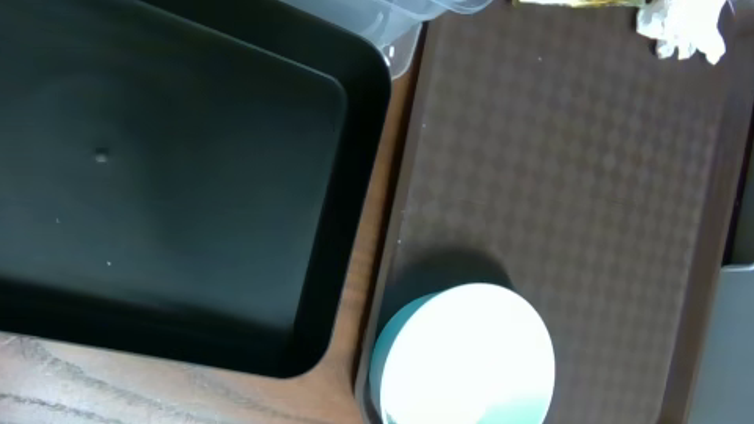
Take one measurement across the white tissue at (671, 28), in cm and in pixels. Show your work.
Physical size: about 5.7 cm
Edge pixels: (636, 28), (717, 30)
Size in pixels = sqrt((717 - 636)^2 + (30 - 28)^2) = 81 px
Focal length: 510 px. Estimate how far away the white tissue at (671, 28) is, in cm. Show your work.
Depth = focal length * physical size / size in pixels = 510 * 5.7 / 81 = 35.9 cm
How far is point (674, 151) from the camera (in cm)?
40.3
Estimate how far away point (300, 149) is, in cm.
30.0
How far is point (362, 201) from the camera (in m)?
0.281
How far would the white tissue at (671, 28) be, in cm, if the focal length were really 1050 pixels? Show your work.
Depth = focal length * physical size / size in pixels = 1050 * 5.7 / 81 = 73.9 cm
